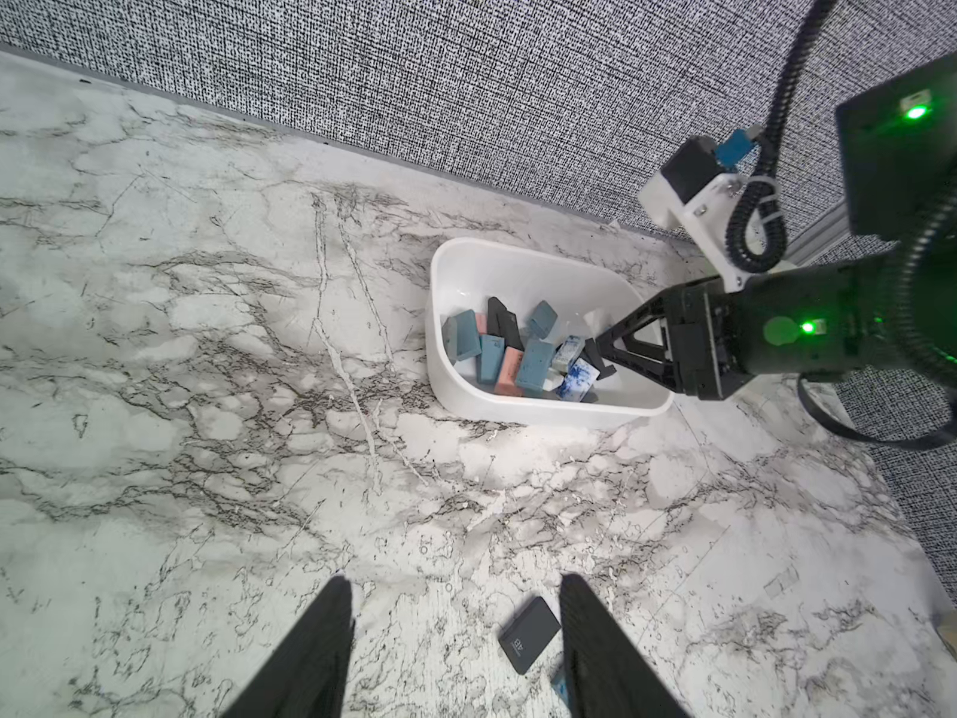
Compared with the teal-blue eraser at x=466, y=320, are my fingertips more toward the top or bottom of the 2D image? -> bottom
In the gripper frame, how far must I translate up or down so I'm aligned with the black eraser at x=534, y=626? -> down: 0.204 metres
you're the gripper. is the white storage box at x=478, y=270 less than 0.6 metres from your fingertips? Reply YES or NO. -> YES
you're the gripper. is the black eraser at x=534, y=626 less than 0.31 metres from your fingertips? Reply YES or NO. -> YES
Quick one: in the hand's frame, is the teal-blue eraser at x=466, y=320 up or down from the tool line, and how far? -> down: 0.050 metres
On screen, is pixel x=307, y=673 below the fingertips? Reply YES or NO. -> YES
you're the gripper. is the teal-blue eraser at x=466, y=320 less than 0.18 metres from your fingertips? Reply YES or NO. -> NO
